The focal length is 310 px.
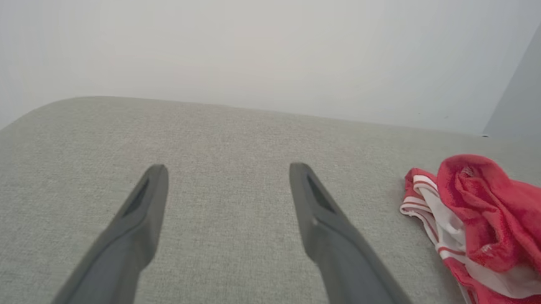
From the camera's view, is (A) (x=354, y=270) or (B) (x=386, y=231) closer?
(A) (x=354, y=270)

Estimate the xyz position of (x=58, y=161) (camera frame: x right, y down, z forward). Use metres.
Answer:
(-0.238, 0.013, 0.320)

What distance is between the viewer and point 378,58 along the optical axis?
656mm

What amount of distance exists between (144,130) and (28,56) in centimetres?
39.1

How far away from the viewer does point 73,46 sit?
1.858 feet

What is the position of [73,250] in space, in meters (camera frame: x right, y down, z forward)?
(-0.156, 0.079, 0.231)

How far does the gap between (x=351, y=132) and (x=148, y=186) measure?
390 millimetres

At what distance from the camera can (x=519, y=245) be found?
0.223 meters

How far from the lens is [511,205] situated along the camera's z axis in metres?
0.233

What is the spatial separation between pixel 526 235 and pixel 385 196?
12.4 cm

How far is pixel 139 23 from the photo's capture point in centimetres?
56.4

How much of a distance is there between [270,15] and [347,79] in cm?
21.9

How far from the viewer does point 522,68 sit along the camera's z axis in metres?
0.710

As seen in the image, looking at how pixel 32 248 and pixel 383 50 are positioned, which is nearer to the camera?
pixel 32 248

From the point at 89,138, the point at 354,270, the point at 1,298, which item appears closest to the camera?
the point at 354,270

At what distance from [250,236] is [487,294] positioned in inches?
6.70

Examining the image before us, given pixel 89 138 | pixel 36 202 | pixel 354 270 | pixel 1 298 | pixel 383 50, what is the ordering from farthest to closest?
pixel 383 50 → pixel 89 138 → pixel 36 202 → pixel 1 298 → pixel 354 270

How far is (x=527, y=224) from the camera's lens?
8.72 inches

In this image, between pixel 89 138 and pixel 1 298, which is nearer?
pixel 1 298

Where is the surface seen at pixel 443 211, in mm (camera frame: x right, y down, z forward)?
(148, 50, 287)

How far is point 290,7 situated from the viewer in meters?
0.579

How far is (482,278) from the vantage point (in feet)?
0.788

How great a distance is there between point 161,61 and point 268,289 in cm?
52.6
